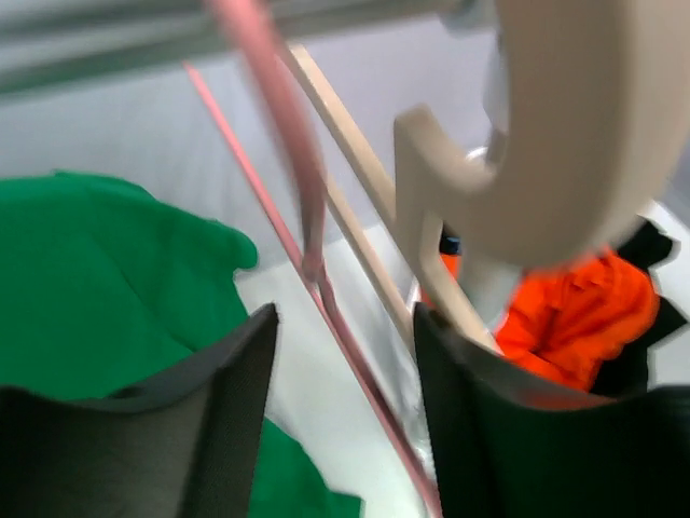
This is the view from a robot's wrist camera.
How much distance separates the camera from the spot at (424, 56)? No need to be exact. approx. 460 millimetres
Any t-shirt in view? yes
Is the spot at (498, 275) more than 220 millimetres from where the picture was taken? no
